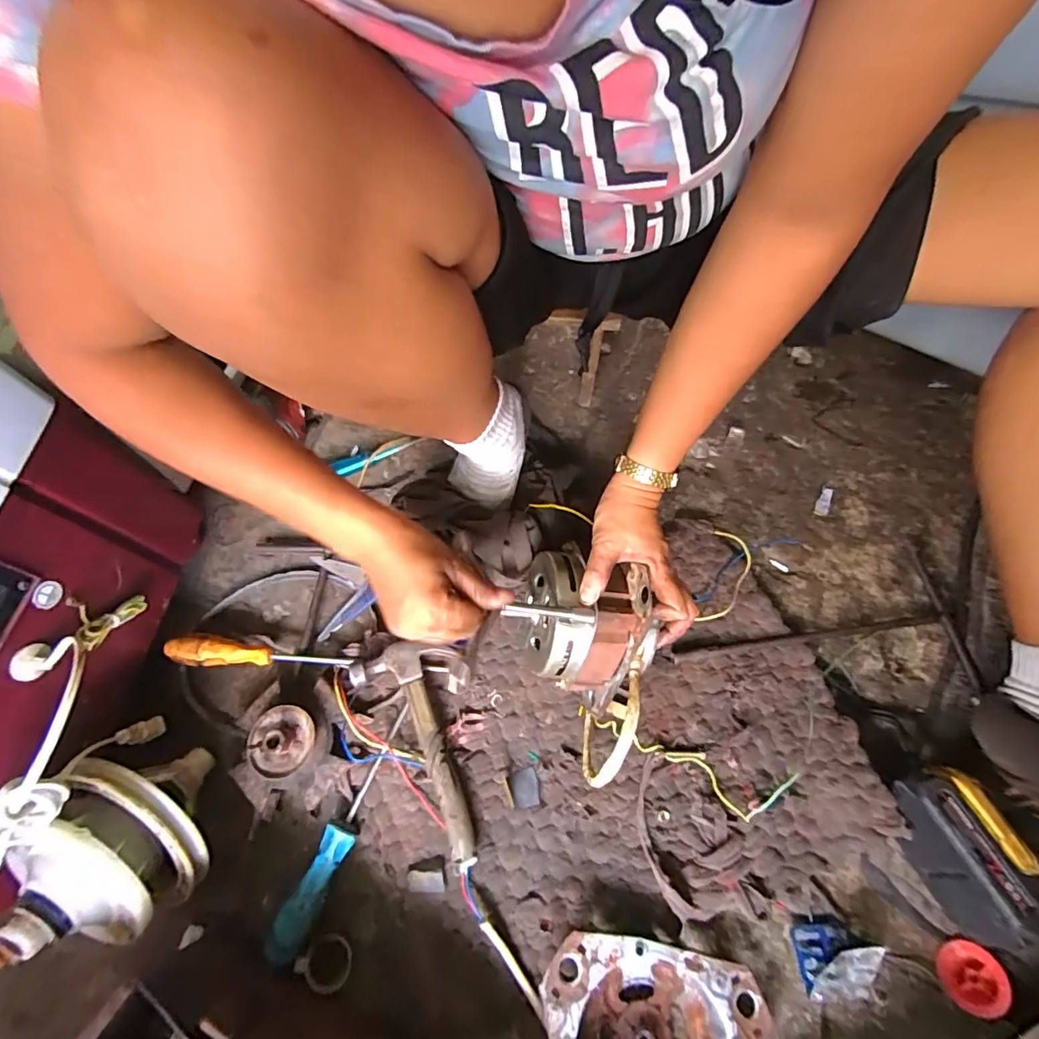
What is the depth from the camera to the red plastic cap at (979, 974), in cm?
39.6
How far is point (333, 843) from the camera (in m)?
0.444
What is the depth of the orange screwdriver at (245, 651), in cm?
52.6
